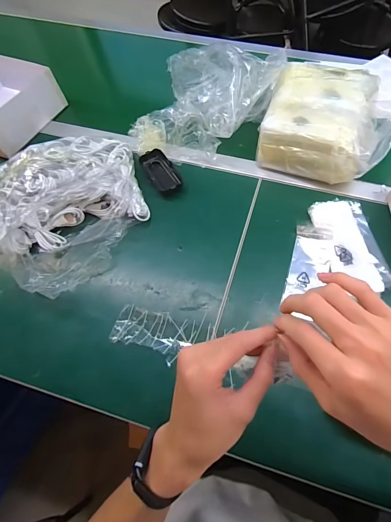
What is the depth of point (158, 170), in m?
0.60
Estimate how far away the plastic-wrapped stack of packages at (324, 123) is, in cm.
62.4
